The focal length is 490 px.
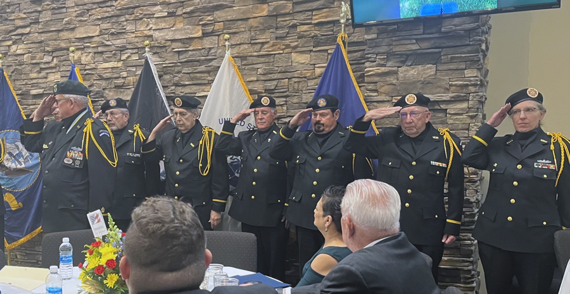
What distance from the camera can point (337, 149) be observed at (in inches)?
138

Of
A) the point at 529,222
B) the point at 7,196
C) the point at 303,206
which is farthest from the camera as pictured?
the point at 7,196

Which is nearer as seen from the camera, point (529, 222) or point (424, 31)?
point (529, 222)

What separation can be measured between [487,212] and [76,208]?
2.80 meters

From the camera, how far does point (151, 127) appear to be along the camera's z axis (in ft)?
15.2

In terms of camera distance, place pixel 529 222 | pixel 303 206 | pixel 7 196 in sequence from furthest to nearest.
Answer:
pixel 7 196, pixel 303 206, pixel 529 222

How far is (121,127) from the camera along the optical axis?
425cm

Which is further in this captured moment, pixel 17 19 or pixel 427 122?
pixel 17 19

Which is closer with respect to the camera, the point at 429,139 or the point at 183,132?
the point at 429,139

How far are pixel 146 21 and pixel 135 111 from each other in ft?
3.04

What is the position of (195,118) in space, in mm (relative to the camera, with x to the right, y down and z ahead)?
(-740, -238, 4062)

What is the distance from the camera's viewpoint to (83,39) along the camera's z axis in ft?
16.8

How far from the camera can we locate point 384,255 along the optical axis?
1610 mm

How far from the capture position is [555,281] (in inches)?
120

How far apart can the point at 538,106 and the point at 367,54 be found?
1.44 metres

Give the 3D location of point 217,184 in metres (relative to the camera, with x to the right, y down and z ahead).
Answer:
(-0.53, 0.29, 3.85)

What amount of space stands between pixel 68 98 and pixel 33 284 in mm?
1835

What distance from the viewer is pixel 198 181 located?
3859 mm

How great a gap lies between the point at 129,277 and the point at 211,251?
1.60 m

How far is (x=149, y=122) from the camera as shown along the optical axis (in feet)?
15.2

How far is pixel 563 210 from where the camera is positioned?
2.88 meters

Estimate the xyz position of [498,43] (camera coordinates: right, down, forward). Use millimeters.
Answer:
(1726, -836, 3975)

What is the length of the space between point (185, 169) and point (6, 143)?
2.27m
